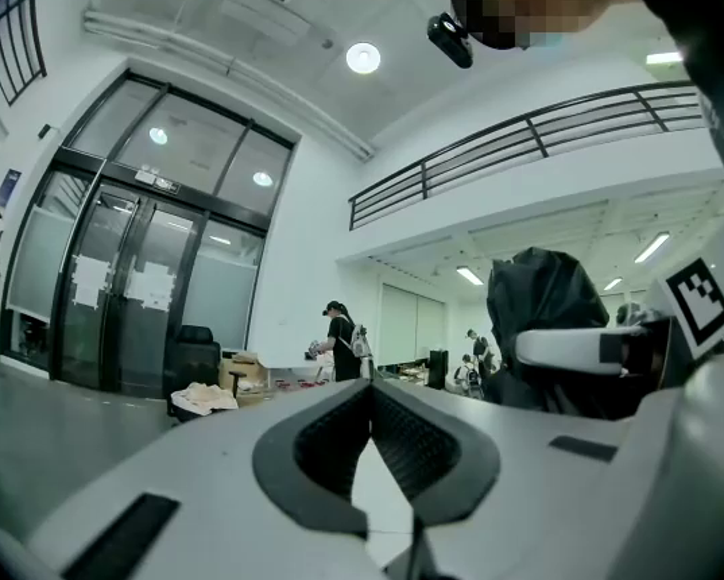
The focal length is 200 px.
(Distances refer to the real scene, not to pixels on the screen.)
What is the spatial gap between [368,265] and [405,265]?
2.700 ft

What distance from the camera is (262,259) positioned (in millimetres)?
2858

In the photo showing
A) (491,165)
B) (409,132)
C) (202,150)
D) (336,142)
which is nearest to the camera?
(491,165)

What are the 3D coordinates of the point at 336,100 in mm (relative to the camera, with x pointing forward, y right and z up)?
(2845, -496, 3416)

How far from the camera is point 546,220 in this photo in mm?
1989

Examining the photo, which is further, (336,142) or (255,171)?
(336,142)

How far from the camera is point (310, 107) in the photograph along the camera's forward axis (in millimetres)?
2784

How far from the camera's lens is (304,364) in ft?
8.021

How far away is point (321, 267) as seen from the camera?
330.0 cm

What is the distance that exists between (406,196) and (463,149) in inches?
41.46

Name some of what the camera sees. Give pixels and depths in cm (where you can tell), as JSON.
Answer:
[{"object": "umbrella", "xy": [541, 290]}, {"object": "person", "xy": [340, 340], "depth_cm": 233.1}]

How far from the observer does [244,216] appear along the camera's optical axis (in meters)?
2.711

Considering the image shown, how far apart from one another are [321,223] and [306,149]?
1.500 meters

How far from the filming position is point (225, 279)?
257.7 cm

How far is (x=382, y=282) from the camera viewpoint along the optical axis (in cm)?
426.9

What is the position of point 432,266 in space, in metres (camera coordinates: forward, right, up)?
(4.155, 1.485, 0.496)

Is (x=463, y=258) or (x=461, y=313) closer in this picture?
(x=463, y=258)

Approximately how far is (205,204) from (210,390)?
2.386 metres
